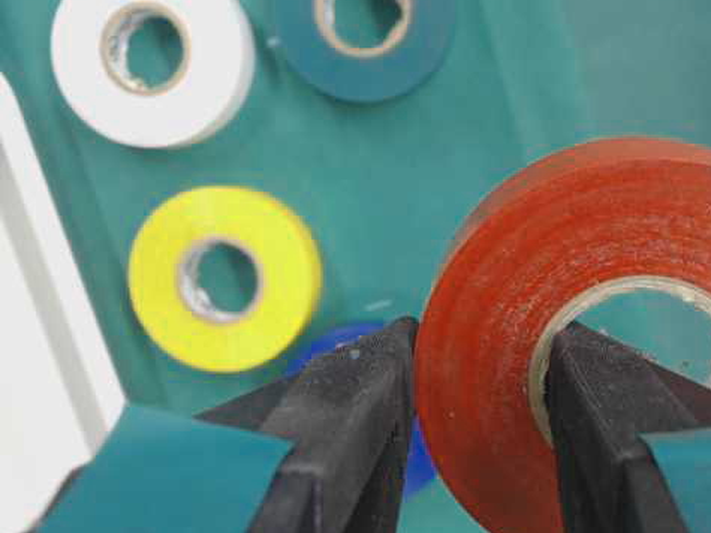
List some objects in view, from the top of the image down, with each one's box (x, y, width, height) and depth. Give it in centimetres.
1. yellow tape roll: [129, 187, 193, 186], 39.1 cm
2. blue tape roll: [286, 322, 150, 177], 39.3 cm

